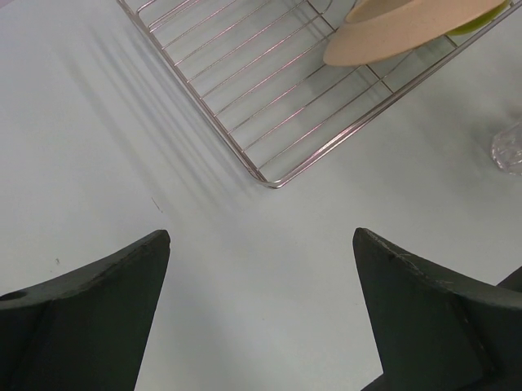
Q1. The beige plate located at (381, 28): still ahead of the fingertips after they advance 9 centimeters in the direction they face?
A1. Yep

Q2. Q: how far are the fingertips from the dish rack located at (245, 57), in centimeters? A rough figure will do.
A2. 34

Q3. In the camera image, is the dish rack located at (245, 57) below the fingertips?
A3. Nope

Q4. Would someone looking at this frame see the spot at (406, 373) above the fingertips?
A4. Nope

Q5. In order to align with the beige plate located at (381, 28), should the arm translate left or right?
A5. right

